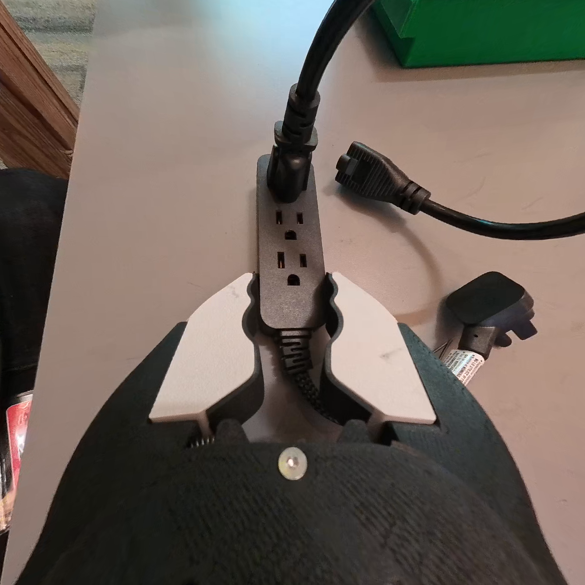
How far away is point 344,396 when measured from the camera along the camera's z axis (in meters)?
0.07

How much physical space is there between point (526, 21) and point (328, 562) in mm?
401

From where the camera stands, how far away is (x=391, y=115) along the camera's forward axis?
0.22m

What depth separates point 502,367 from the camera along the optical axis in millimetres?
155

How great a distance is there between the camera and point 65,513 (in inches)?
1.82

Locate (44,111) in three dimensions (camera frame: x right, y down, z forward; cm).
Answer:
(-57.1, -41.7, 56.6)

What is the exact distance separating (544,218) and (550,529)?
0.21 meters

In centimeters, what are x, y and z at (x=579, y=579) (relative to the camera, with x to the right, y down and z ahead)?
(14.3, 14.3, 12.2)

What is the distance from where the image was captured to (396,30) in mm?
219

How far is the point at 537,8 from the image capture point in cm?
21.5

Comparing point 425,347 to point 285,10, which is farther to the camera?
point 285,10

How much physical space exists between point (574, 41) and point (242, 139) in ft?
1.18

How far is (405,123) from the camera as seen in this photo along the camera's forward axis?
0.726 ft

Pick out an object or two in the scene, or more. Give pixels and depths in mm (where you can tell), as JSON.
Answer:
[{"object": "grey power strip", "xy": [289, 253], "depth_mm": 142}, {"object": "loose cord connector", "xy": [376, 177]}]

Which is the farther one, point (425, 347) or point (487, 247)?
point (487, 247)

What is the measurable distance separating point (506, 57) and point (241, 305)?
1.242 feet

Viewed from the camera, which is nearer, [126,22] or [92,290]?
[92,290]

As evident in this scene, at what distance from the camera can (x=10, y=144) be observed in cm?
59.8
